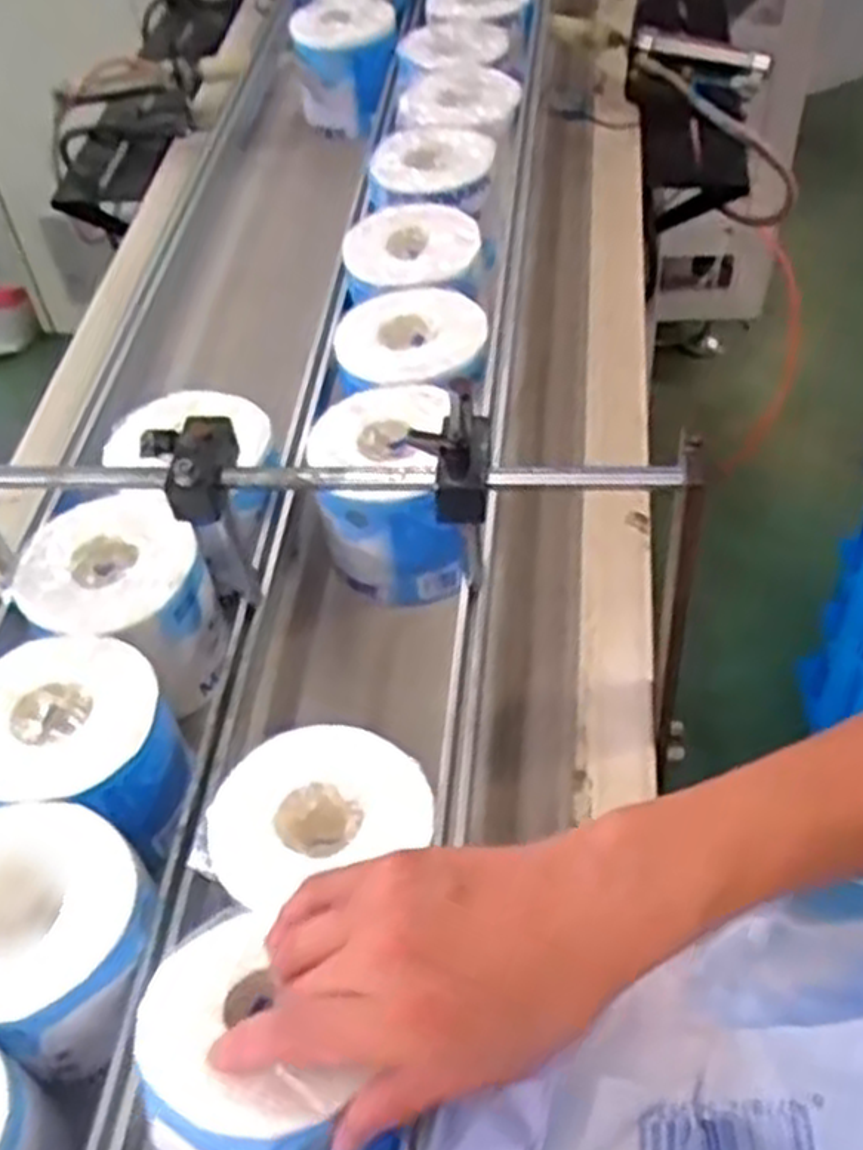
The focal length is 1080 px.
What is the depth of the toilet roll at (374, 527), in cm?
76.0
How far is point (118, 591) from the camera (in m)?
0.643
